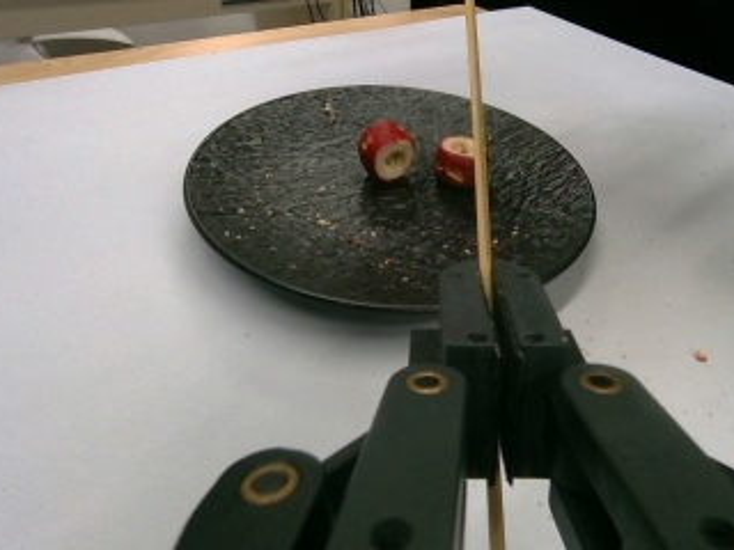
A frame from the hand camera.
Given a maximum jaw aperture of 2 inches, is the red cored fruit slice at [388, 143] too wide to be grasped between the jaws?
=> Nope
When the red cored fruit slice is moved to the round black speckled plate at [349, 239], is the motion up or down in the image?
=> Down
